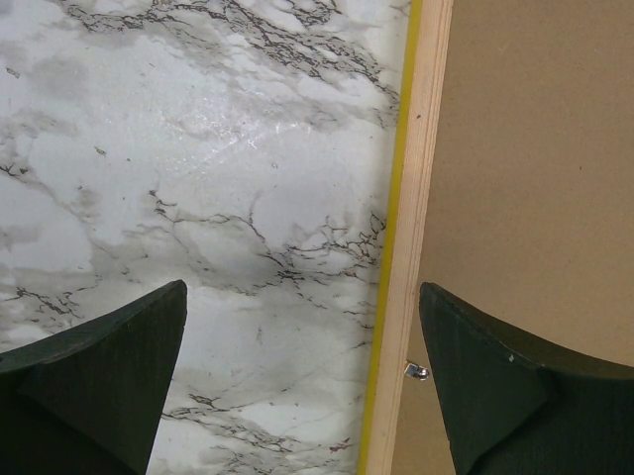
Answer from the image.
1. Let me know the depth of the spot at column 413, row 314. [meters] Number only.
0.214
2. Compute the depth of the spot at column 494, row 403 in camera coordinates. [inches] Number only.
3.4
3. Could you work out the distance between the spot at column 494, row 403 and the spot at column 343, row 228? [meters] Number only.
0.138
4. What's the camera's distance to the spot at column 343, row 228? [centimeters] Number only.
21.4
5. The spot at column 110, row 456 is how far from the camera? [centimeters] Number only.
9.5
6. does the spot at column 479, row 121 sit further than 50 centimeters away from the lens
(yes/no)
no
